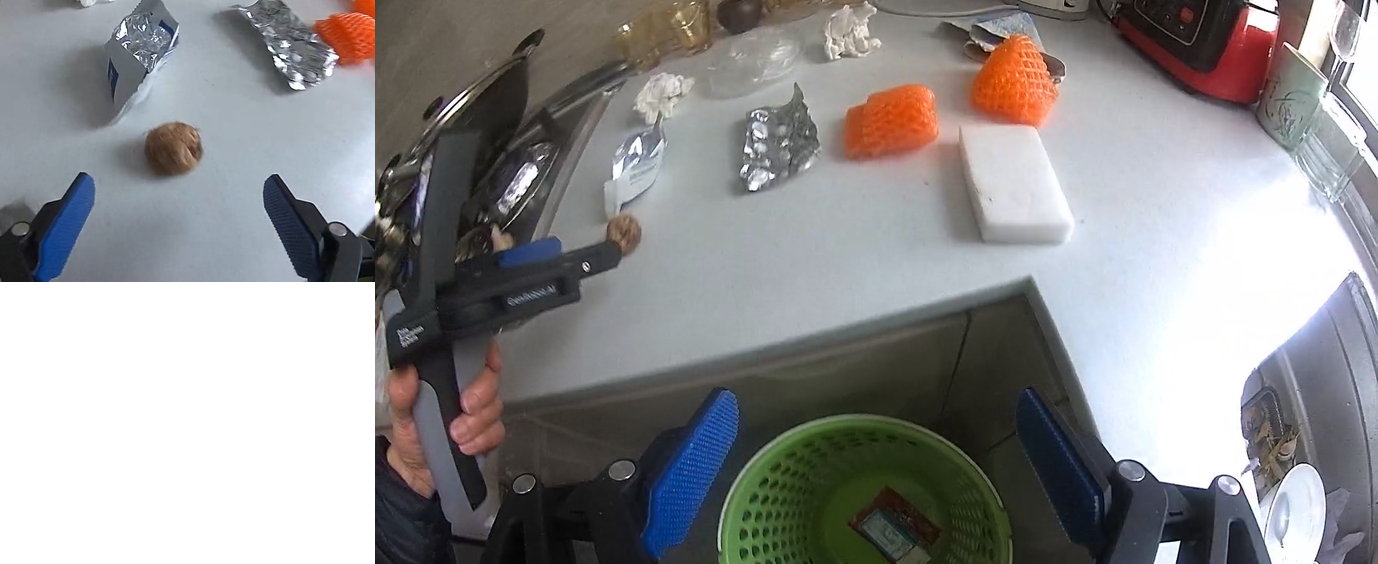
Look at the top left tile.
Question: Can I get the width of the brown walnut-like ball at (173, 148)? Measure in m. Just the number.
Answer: 0.035

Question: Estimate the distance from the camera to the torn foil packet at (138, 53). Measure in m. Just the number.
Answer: 0.155

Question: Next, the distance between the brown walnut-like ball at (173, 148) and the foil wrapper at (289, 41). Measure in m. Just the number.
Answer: 0.172

